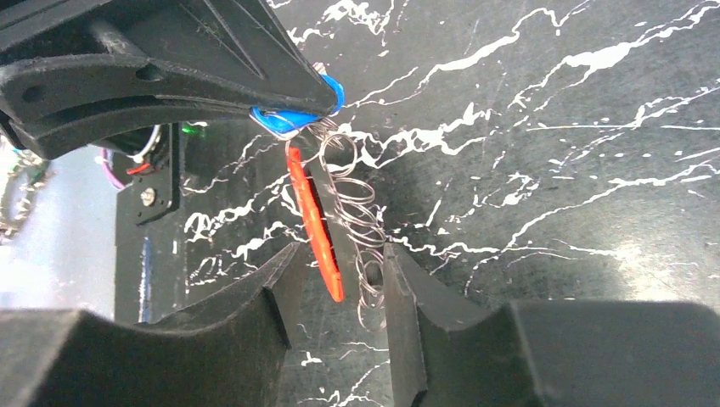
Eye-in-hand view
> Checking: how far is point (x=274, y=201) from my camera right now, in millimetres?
Around 291 millimetres.
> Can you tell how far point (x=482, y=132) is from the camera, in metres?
Its depth is about 0.213 metres.
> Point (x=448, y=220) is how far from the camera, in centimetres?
I'd say 21.4 centimetres.
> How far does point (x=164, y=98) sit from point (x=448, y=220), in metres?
Best guess: 0.155 metres.
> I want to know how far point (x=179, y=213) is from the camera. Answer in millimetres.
Depth: 360 millimetres.
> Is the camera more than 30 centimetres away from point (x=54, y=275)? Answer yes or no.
yes
